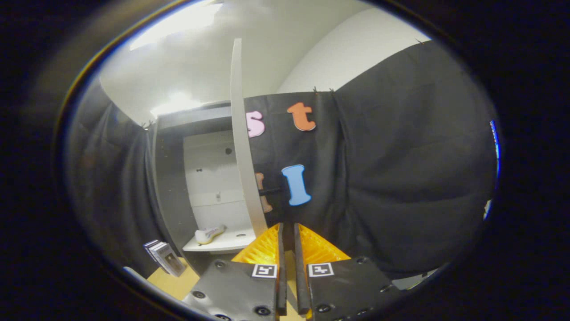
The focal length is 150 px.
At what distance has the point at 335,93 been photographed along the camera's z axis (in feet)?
3.350

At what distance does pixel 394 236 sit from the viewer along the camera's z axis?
61.4 centimetres

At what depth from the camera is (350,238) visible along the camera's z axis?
0.981 meters

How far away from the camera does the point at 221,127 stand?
656mm

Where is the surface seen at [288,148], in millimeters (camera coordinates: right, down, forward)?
(-4, -141, 1019)

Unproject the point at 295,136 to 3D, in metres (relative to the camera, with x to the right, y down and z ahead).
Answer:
(0.047, -0.243, 1.028)

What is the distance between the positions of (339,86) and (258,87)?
6.540ft

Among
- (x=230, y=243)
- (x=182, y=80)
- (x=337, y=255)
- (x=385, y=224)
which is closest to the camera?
(x=337, y=255)

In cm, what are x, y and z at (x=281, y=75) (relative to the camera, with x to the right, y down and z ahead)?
(-13.5, -182.2, 209.4)

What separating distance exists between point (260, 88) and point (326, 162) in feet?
8.095

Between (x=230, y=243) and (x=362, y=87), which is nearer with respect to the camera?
(x=230, y=243)

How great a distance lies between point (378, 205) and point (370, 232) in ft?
0.811

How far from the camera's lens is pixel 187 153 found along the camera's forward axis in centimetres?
66.5

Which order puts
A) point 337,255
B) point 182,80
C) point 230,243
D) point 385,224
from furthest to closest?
point 182,80
point 385,224
point 230,243
point 337,255

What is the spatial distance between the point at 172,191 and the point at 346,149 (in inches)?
43.57

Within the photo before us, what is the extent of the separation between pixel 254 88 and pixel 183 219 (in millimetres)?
2866

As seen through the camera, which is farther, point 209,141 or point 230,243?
point 209,141

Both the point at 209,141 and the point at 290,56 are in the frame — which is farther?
the point at 290,56

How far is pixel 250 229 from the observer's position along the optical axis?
0.636 metres

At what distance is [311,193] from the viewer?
3.303 ft

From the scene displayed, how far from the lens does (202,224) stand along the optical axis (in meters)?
0.633

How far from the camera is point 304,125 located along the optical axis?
1034 mm

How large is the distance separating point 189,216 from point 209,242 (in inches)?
8.65
